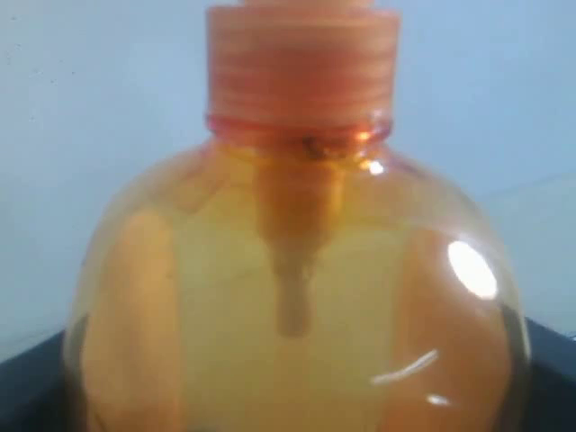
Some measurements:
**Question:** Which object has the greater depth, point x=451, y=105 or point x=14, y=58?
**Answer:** Point x=451, y=105.

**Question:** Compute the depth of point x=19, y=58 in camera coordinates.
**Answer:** About 39.2 centimetres.

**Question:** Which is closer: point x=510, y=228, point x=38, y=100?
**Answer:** Point x=38, y=100.

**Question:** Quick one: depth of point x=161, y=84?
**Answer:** About 43.6 centimetres.

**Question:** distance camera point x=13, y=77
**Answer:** About 39.7 centimetres.

